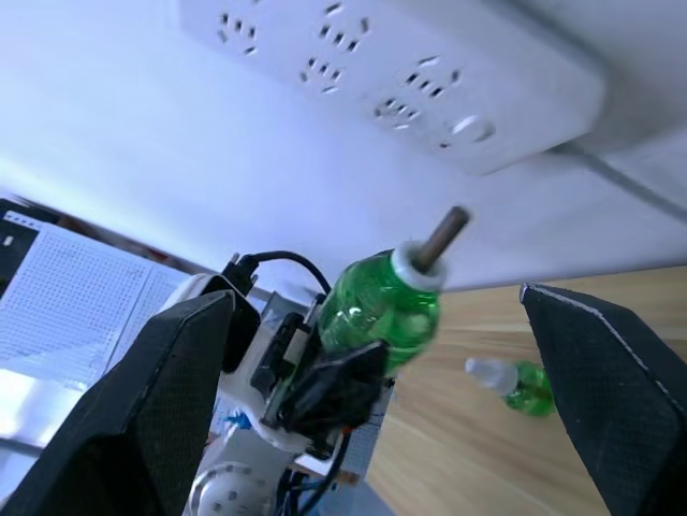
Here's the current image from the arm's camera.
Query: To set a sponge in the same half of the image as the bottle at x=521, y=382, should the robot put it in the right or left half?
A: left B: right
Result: B
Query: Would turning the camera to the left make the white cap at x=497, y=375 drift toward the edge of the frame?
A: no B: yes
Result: B
